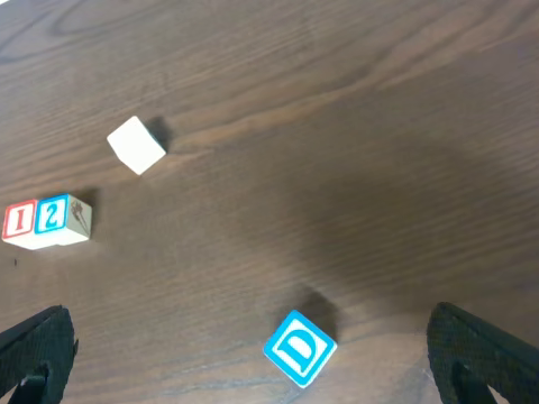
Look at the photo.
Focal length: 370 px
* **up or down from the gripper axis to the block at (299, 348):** Down.
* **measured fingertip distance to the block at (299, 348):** 12 centimeters.
